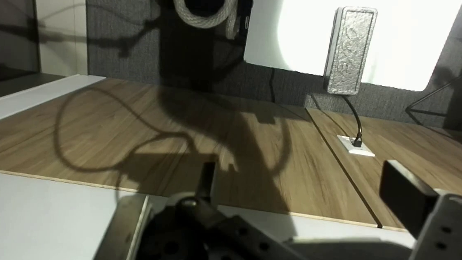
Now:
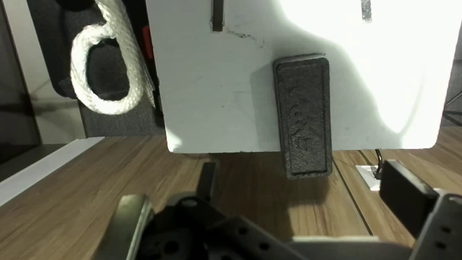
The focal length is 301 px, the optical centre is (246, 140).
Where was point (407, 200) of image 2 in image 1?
on the gripper
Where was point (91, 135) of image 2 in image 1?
[93, 73]
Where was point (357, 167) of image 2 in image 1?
[338, 136]
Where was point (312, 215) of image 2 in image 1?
[305, 159]
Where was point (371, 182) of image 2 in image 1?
[350, 147]
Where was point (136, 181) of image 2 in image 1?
[148, 115]
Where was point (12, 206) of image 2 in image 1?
[34, 114]
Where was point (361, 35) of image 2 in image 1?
[398, 1]
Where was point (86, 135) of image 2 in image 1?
[88, 72]
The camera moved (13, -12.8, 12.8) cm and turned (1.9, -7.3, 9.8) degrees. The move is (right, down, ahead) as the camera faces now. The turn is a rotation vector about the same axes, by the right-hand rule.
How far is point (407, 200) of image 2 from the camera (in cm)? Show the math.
Match in image 1: it moves with the camera, so can't triangulate
Estimated depth ≈ 13.5 cm
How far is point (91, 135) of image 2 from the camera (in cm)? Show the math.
Match in image 1: (93, 73)
Lens distortion: small
Corrected for the turn = (93, 73) rotated by (-1.9, 7.3, -9.8) degrees = (131, 109)
Disparity in x = 131 - 91 = 40 px
Pixels from centre = 131 - 246 = -115 px
Depth = (focal length · move right - pixels from centre · move ahead) / disparity = (301 · 13 - (-115) · 12.8) / 40 = (3913 - (-1472)) / 40 = 5385 / 40 = 134.6 cm
